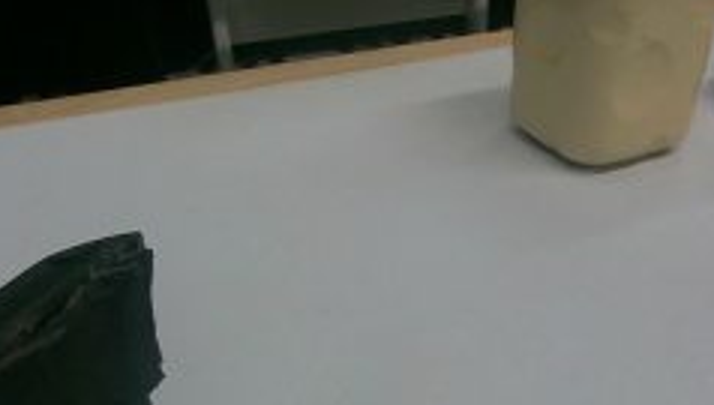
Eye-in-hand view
How far is the point at <370, 253> from where the picture was taken?
Options: 288 mm | 154 mm
288 mm

Tell me if the point at <463, 49> is nearer to the camera than 400 mm.
Options: No | Yes
No

Is the gap between the camera and the point at <367, 208> smaller than 500 mm?
Options: No | Yes
Yes

At what distance from the camera does the point at <319, 250> appear?
Options: 181 mm | 291 mm
291 mm

distance from camera to the point at <91, 148>?
Options: 1670 mm | 392 mm | 809 mm
392 mm

How far away does the point at <538, 34> sit from the point where this was shot?
Options: 100 mm | 55 mm | 334 mm | 182 mm
334 mm

Estimate the distance that separates the point at <91, 148> and the point at <166, 106>.
Options: 118 mm | 385 mm | 66 mm | 214 mm
66 mm

How far from the camera would you say the point at <166, 106> is?
Options: 282 mm | 179 mm | 442 mm
442 mm

